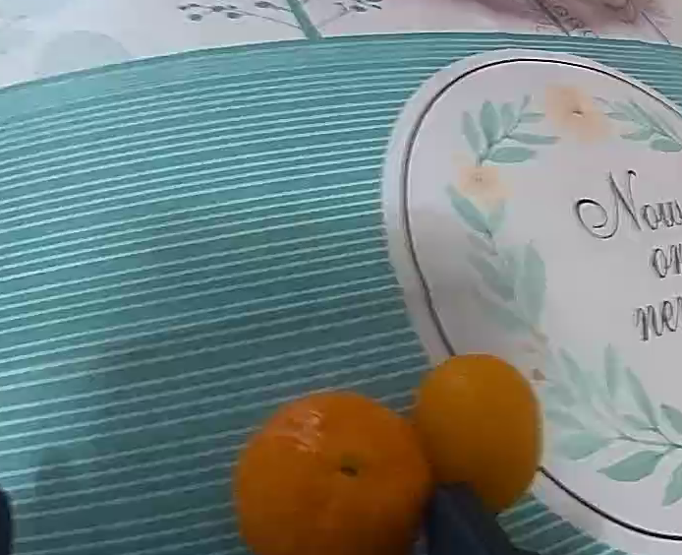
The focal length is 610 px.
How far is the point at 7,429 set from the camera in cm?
12.9

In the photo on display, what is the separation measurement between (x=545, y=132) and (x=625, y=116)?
52mm

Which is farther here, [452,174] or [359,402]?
[452,174]

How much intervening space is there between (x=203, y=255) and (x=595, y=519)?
0.429ft

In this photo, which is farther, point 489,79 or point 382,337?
point 489,79

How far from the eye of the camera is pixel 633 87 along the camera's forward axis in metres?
0.250

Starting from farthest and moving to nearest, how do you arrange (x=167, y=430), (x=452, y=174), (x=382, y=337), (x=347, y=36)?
(x=347, y=36)
(x=452, y=174)
(x=382, y=337)
(x=167, y=430)

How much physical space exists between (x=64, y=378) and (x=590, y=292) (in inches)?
6.19

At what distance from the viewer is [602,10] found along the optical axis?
0.935 ft

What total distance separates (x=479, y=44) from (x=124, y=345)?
0.616 ft

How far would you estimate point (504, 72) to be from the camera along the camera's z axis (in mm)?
232

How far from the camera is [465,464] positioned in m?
0.124

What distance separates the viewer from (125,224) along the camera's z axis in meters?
0.164

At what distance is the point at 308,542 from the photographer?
0.337 feet

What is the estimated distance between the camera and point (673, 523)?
0.149 metres

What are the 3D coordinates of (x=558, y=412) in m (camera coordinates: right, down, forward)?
(0.062, 0.036, 0.160)

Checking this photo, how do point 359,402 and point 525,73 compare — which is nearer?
point 359,402

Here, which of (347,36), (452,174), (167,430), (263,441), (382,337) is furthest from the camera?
(347,36)

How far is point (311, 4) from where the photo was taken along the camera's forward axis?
23.3 cm

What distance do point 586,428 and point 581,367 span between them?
1.8 centimetres

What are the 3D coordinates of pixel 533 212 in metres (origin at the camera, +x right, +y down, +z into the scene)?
(0.065, -0.022, 0.195)

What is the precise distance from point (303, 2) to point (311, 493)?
0.200 m

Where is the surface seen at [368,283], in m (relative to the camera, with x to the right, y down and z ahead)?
(0.008, 0.002, 0.169)
